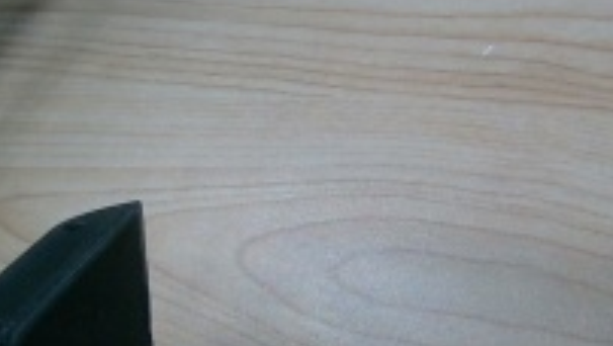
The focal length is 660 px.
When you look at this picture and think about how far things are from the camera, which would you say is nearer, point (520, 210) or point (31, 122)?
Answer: point (520, 210)
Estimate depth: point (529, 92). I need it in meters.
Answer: 0.142 metres
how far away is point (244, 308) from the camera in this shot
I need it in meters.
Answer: 0.132 metres
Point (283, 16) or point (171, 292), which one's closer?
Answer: point (171, 292)
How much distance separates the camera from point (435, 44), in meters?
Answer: 0.160 metres
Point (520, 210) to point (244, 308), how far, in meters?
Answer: 0.058 metres
